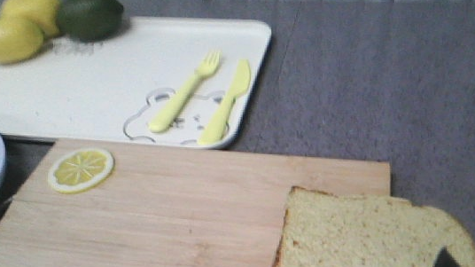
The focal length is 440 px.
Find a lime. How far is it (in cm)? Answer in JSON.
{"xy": [89, 16], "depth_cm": 56.6}
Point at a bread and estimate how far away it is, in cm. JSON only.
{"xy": [356, 255], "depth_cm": 31.2}
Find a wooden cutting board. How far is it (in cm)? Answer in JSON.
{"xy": [183, 220], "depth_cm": 36.3}
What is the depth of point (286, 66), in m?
0.54
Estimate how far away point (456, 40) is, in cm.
55.7
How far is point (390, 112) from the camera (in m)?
0.47
